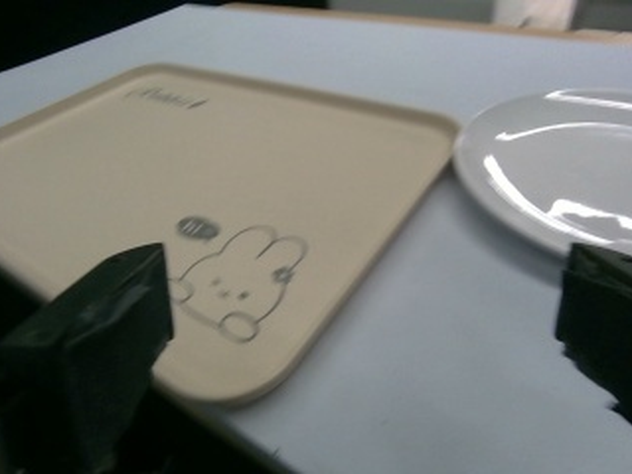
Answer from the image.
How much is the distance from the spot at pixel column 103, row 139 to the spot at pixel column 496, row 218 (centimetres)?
~33.2 cm
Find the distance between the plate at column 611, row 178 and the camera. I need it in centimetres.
That's 26.5 cm.
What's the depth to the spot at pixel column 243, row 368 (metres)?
Its depth is about 0.195 m.
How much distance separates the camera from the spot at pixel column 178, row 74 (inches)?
The camera is 18.8 in from the spot at pixel column 178, row 74.
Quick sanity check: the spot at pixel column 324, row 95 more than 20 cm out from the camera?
yes
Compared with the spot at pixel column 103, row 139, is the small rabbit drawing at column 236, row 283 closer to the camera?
yes
